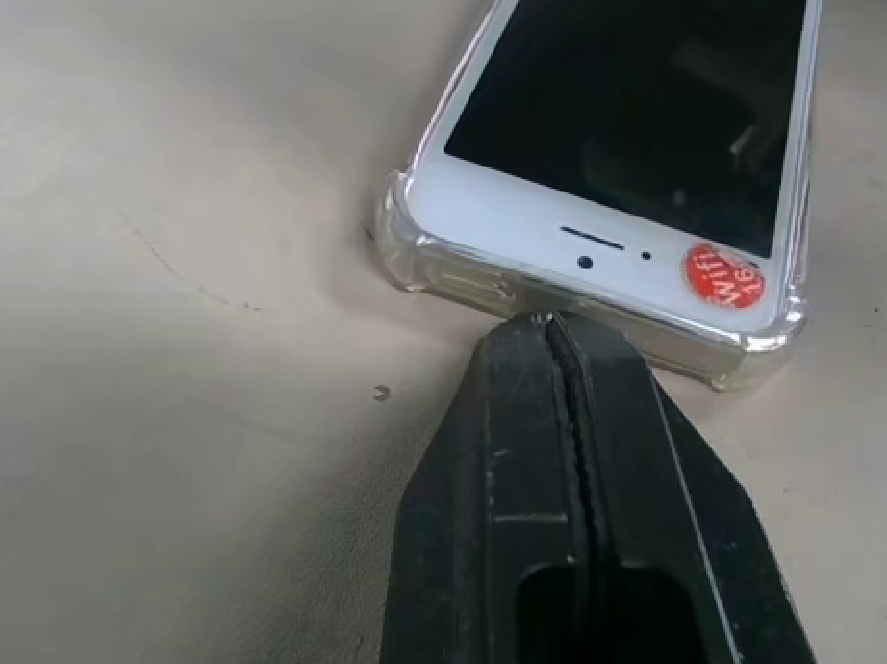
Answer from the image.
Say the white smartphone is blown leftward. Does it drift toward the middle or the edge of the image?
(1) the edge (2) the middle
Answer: (2)
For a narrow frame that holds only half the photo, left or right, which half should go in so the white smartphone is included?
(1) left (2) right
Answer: (2)
